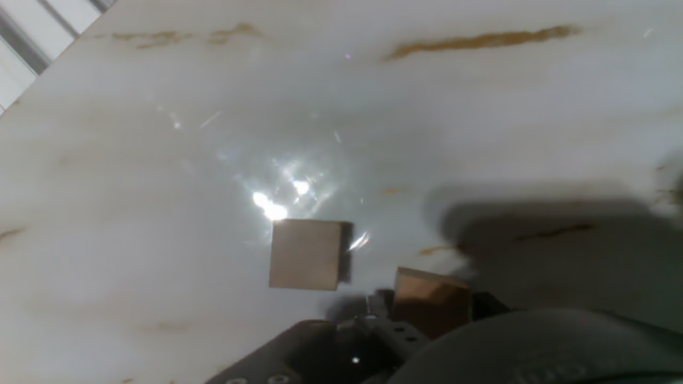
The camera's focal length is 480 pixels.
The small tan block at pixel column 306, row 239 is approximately 2.8 cm in width.
